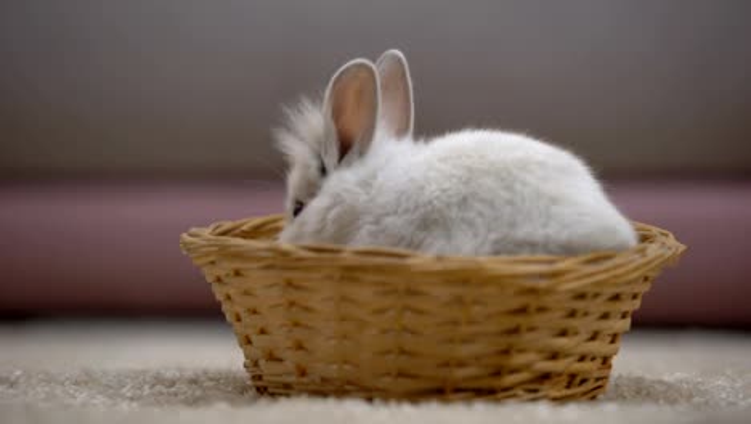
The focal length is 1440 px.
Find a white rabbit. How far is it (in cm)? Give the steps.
Position in the image: (434, 179)
Endpoints: (276, 137), (633, 230)
Size in pixels = √((633 - 276)² + (230 - 137)²) = 369 px
True size ≈ 19.1 cm
Distance = focal length · true size / size in pixels = 1440 · 19.1 / 369 = 74.5 cm
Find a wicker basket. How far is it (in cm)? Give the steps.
Position in the image: (422, 317)
Endpoints: (225, 307), (629, 322)
Size in pixels = √((629 - 225)² + (322 - 307)²) = 404 px
True size ≈ 19.3 cm
Distance = focal length · true size / size in pixels = 1440 · 19.3 / 404 = 68.8 cm
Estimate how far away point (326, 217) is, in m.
0.76
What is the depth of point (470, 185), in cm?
72.8
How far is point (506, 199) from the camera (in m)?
0.72
